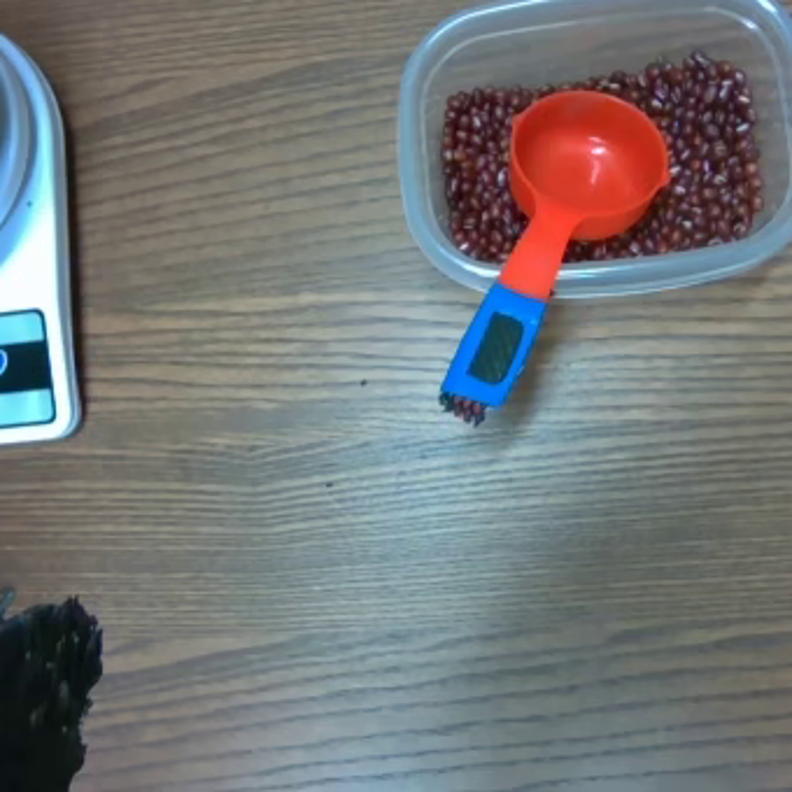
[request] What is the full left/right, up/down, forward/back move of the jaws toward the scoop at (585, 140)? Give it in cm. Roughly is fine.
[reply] Right: 5 centimetres, up: 2 centimetres, forward: 27 centimetres.
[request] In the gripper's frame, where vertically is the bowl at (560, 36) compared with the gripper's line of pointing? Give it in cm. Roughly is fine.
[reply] Up: 7 centimetres.
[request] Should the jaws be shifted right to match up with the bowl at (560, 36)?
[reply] Yes.
